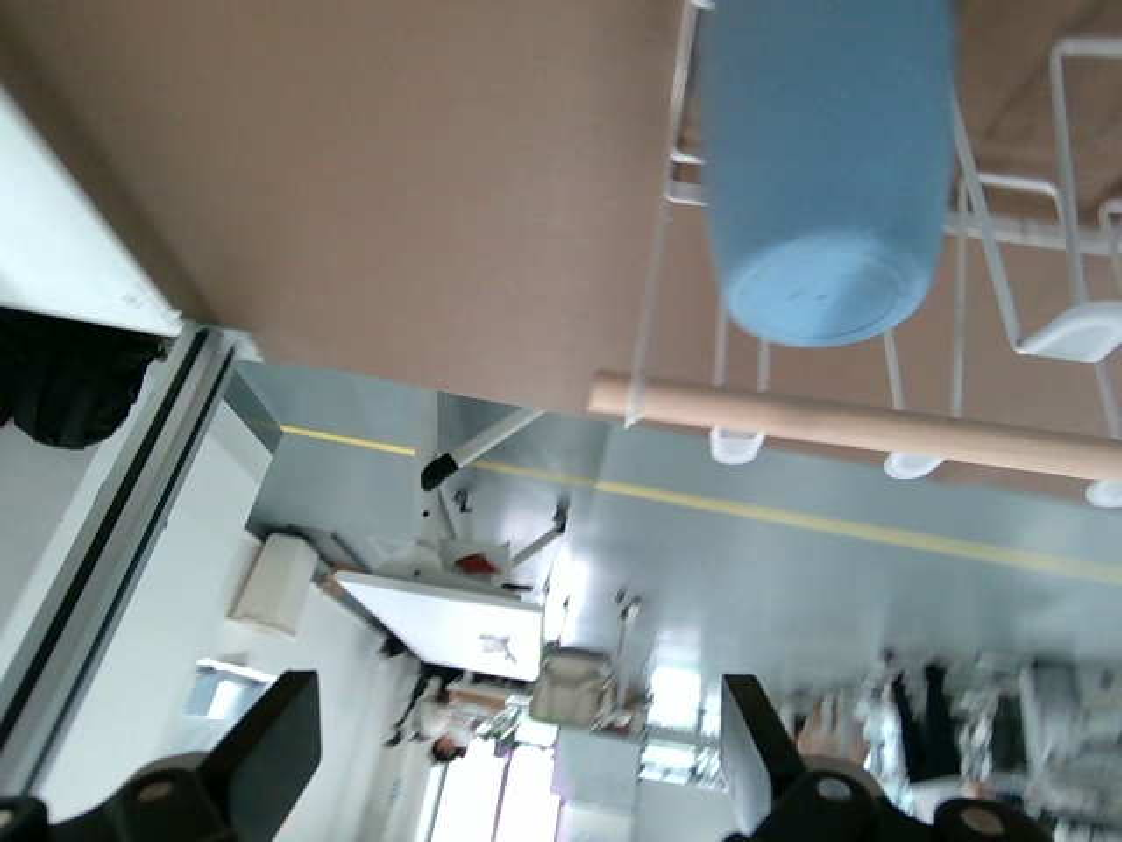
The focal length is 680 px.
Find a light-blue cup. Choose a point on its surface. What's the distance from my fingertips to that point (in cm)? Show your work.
Where the fingertips would meet: pixel (523, 685), depth ≈ 16.4 cm
Light-blue cup: pixel (828, 165), depth ≈ 17.4 cm
Forward = object depth − fingertip depth = 17.4 − 16.4 = 1.0 cm
Right of the fingertips ≈ 7.8 cm
Down from the fingertips ≈ -13.0 cm
Distance = √(forward² + right² + down²) = √(1.0² + 7.8² + (-13.0)²) = 15.2 cm
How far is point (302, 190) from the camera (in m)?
0.408
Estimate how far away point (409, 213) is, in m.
0.410
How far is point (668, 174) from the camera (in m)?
0.343
